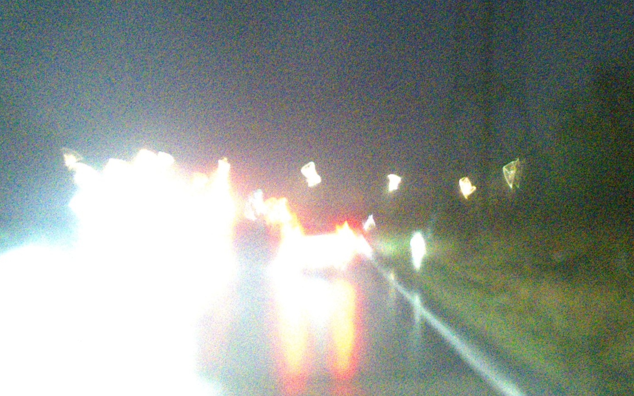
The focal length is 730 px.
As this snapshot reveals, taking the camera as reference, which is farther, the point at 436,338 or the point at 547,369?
the point at 436,338

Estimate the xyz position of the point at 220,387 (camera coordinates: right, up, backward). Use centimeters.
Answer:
(-87, -163, -665)

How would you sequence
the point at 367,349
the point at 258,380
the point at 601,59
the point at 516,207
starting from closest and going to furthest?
the point at 258,380
the point at 367,349
the point at 516,207
the point at 601,59

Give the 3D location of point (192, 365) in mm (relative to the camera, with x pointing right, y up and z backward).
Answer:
(-1278, -1642, -7610)

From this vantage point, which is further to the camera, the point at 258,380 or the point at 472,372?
the point at 472,372

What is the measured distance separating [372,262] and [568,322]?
7258 mm

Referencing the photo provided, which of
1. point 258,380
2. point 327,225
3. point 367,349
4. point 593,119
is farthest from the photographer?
point 593,119

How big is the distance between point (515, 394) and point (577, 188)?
17039mm

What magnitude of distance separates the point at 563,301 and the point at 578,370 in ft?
18.6

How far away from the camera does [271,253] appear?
18.0m

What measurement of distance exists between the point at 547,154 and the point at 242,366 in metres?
24.4

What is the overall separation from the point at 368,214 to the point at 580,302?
140 feet

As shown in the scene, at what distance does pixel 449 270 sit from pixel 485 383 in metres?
16.3

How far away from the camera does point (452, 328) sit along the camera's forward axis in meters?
10.3

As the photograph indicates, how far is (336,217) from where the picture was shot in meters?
18.1

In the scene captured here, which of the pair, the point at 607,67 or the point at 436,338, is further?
the point at 607,67

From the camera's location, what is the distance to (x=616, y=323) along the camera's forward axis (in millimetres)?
11293

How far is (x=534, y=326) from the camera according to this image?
10.7m

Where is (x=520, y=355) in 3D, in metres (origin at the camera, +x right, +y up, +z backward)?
(2.40, -1.76, -8.50)

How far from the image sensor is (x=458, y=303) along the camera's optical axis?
13.4 meters

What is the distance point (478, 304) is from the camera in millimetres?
12996

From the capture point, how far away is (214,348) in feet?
28.1

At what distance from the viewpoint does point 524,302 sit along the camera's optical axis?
13.8 m
